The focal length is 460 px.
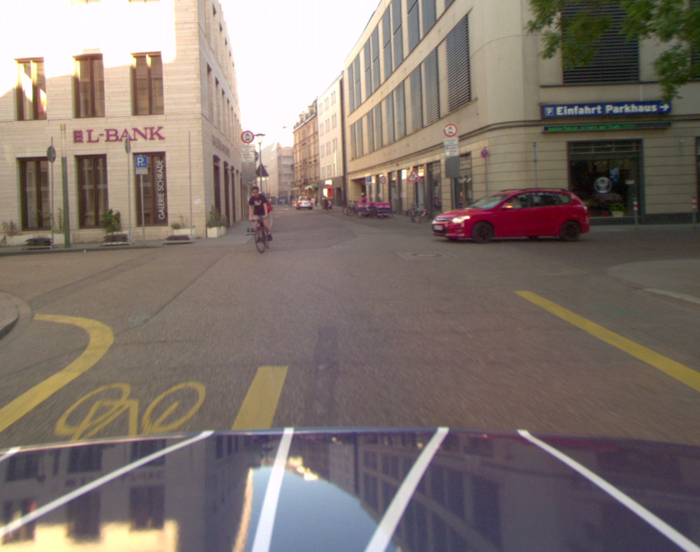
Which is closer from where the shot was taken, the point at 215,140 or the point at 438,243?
the point at 438,243

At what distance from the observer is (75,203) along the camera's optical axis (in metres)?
16.8

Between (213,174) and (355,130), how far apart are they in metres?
33.7

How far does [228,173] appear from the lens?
24932 millimetres

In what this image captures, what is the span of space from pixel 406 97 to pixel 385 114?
655cm

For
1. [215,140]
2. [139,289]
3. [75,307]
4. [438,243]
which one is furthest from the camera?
[215,140]

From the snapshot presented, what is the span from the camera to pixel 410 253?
10.9 metres

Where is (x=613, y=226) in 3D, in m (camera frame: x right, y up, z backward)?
(8.81, 1.80, -16.89)

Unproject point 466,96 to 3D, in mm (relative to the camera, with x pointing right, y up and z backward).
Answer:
(5262, 8286, -20951)

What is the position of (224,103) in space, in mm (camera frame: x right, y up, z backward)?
(-7209, 9758, -24106)

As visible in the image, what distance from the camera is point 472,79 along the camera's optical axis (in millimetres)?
20343

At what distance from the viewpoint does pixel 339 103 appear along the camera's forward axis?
56367mm

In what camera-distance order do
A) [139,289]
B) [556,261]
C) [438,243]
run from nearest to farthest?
[139,289], [556,261], [438,243]

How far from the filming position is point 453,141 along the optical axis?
63.4 ft

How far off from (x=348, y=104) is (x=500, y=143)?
37.4 m

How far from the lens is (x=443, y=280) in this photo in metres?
7.79

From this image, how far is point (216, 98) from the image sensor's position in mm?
20269

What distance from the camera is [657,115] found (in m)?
18.8

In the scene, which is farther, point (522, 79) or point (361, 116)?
point (361, 116)

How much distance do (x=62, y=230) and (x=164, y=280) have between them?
36.4ft

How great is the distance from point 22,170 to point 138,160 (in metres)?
6.16

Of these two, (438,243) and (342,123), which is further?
(342,123)

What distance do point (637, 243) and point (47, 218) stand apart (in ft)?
71.0
